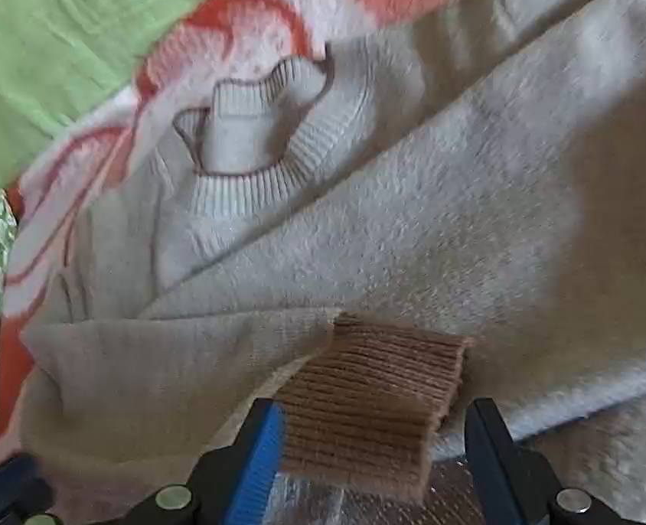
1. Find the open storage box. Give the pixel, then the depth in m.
not in the image
2. Where in the image do you see a brown cuff, and how far from the camera (in m)?
(x=376, y=405), 0.14m
